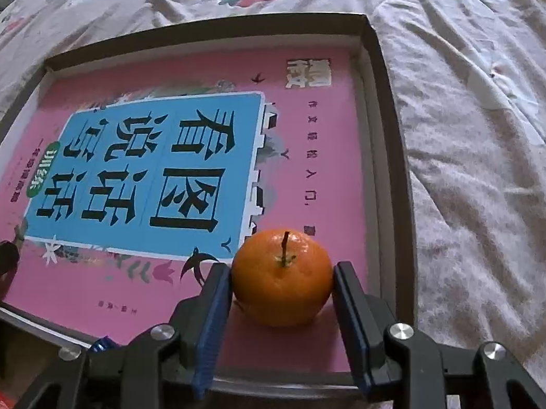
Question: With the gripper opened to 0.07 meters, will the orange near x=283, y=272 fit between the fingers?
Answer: Yep.

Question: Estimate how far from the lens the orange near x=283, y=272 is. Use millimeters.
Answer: About 106 millimeters.

